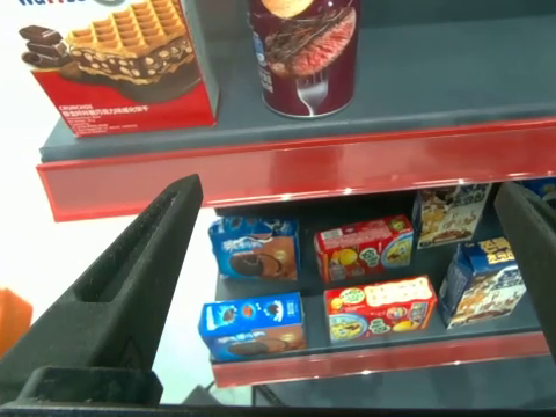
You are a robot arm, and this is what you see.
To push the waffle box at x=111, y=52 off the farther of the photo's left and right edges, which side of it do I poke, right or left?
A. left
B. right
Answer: A.
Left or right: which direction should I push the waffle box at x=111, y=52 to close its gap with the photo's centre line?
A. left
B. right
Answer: B.
